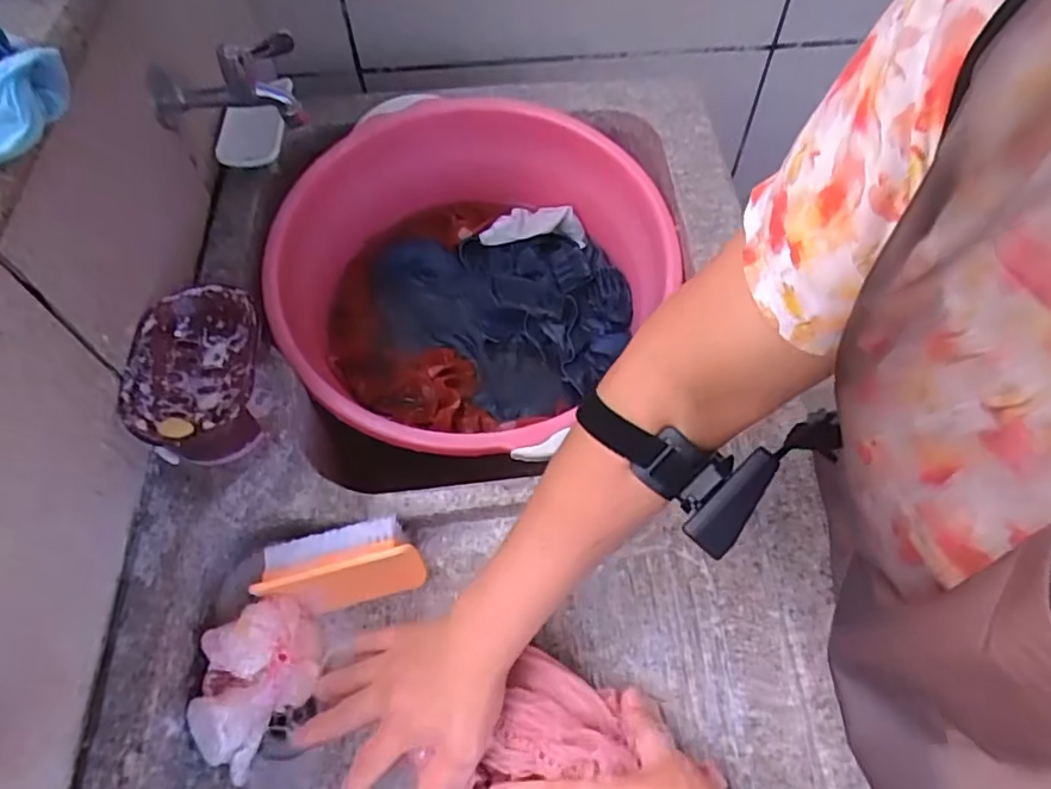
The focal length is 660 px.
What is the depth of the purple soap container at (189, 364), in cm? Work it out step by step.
Opposite edges: (204, 284), (203, 464)
Actual span across the line of sight ~ 15.5 cm
Span in pixels = sqrt((204 - 203)**2 + (464 - 284)**2) = 180 px
Distance = focal length * actual span / span in pixels = 660 * 15.5 / 180 = 56.8 cm
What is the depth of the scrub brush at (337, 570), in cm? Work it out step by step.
Opposite edges: (249, 593), (418, 549)
Actual span across the line of sight ~ 14.7 cm
Span in pixels = sqrt((418 - 249)**2 + (593 - 549)**2) = 175 px
Distance = focal length * actual span / span in pixels = 660 * 14.7 / 175 = 55.4 cm
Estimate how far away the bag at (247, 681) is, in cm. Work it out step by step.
Opposite edges: (304, 607), (195, 746)
Actual span across the line of sight ~ 14.2 cm
Span in pixels = sqrt((304 - 195)**2 + (746 - 607)**2) = 177 px
Distance = focal length * actual span / span in pixels = 660 * 14.2 / 177 = 52.9 cm
